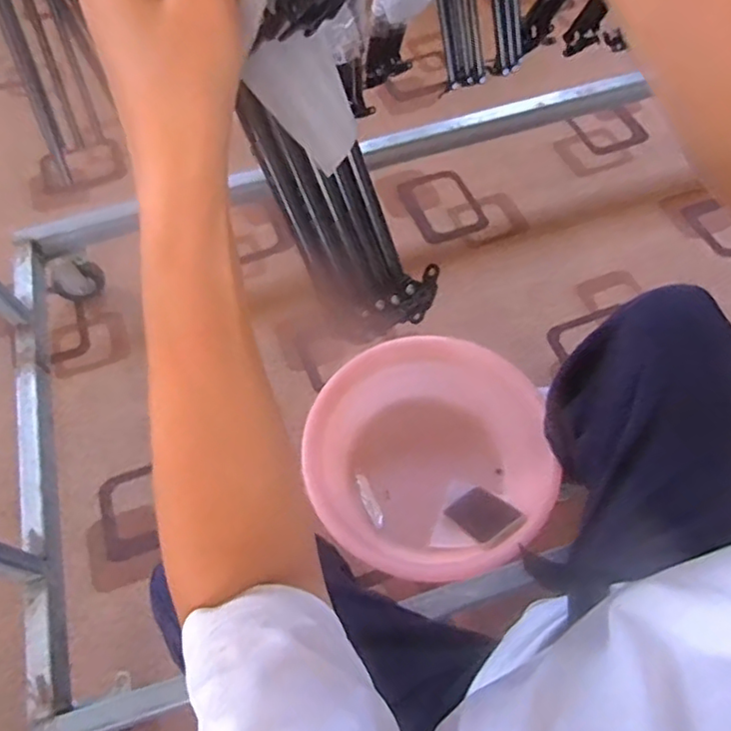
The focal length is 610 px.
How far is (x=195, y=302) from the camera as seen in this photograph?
0.241 m

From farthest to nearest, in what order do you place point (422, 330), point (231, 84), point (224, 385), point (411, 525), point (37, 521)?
point (422, 330) → point (411, 525) → point (37, 521) → point (224, 385) → point (231, 84)

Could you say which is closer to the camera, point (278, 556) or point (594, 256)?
point (278, 556)

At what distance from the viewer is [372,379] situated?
0.967m

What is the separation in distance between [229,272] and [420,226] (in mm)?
1051

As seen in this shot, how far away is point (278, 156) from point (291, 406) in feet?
2.609

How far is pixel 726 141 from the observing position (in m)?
0.272

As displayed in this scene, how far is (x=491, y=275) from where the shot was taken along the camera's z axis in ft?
3.709

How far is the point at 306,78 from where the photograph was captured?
0.274 metres

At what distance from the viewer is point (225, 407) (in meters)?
0.258

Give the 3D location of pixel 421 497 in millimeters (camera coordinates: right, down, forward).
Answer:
(92, 215, 983)

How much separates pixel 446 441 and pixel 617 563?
0.472m

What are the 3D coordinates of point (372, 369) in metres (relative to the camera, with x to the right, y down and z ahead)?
(0.012, 0.007, 0.960)

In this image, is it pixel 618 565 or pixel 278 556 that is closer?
pixel 278 556

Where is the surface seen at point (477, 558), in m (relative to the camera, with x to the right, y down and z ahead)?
(0.154, 0.264, 0.827)

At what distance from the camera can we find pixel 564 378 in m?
0.710

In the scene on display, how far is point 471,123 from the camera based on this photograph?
1136 mm

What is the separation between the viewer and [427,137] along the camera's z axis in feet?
3.736

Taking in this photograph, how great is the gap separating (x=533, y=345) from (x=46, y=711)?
35.04 inches

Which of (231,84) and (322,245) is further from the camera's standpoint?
(322,245)

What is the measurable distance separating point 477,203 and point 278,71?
3.463 feet

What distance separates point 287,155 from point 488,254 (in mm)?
923

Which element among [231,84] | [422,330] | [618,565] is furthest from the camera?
[422,330]
